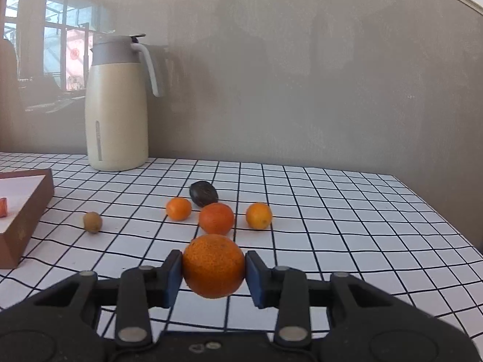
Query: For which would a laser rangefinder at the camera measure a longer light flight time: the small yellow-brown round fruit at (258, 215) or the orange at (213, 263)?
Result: the small yellow-brown round fruit
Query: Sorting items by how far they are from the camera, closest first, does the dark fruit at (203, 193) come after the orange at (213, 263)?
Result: yes
